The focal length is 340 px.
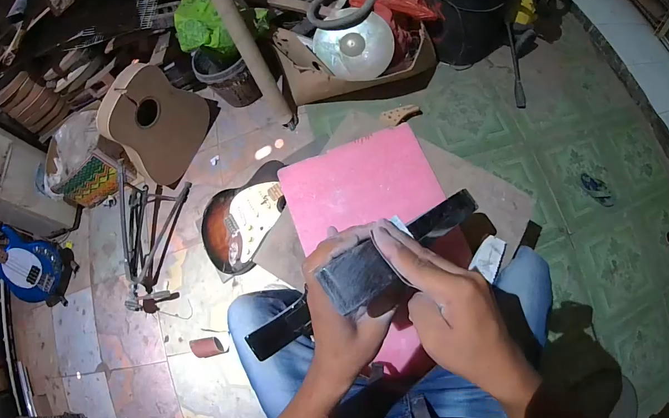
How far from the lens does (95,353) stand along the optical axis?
3.714 ft

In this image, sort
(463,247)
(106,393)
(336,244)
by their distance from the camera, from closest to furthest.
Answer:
(336,244) < (463,247) < (106,393)

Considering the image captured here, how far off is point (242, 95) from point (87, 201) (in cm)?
89.8

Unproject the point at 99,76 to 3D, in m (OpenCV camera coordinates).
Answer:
(-1.009, -0.577, 1.126)

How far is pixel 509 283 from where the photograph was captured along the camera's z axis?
0.58 m

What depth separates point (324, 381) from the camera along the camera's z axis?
293 mm

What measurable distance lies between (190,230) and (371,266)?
115.2 centimetres

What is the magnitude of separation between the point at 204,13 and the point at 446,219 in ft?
3.73

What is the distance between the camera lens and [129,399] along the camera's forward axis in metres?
1.06

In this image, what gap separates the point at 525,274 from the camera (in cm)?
56.4

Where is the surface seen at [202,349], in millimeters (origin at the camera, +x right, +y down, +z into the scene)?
(-469, 485, 1061)

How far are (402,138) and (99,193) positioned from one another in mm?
1357

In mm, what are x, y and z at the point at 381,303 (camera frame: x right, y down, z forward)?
(41, 83, 289)

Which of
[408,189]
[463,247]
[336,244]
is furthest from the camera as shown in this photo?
[408,189]

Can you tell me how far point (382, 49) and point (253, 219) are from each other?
0.76 meters

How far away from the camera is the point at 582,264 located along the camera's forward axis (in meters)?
0.97

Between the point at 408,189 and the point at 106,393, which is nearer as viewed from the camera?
the point at 408,189

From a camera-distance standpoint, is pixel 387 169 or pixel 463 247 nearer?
pixel 463 247

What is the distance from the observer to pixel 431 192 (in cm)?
73.7

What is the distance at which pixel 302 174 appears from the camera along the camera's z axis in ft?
2.58

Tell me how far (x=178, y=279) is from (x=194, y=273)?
8.2cm

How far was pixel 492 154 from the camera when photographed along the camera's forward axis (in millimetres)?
1170
